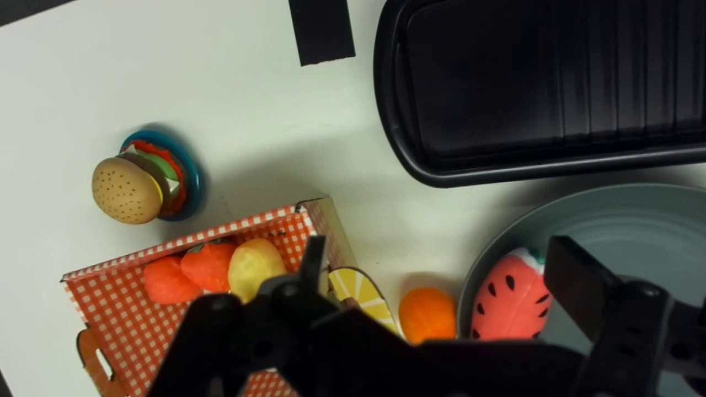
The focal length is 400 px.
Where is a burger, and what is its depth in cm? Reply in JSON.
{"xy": [145, 183], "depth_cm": 36.2}
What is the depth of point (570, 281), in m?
0.141
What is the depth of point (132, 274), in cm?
42.4
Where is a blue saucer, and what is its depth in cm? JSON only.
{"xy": [153, 137], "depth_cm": 39.5}
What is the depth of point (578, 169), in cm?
28.3
